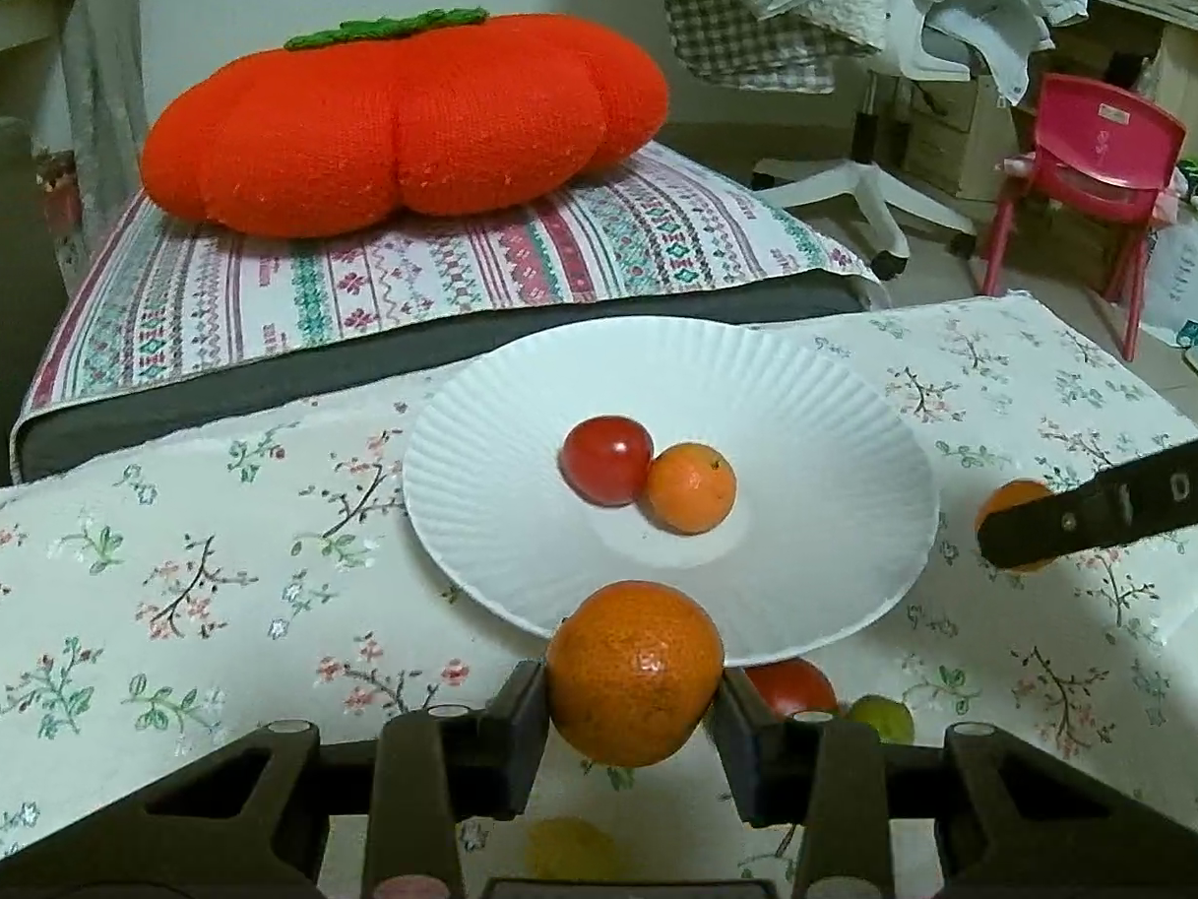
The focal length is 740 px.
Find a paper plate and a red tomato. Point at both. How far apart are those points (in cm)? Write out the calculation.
Paper plate: at (828, 534), depth ~ 28.5 cm
Red tomato: at (603, 458), depth ~ 29.5 cm
Offset across the image ~ 9.4 cm
Depth offset = 29.5 - 28.5 = 1.0 cm
Distance = sqrt(offset across the image**2 + depth offset**2) = sqrt(9.4**2 + 1.0**2) = 9.5 cm
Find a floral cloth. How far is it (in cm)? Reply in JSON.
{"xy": [100, 622], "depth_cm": 24.0}
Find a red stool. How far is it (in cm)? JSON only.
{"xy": [1106, 152], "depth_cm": 100.0}
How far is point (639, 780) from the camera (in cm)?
22.4
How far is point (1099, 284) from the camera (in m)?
1.388
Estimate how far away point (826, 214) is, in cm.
154.9
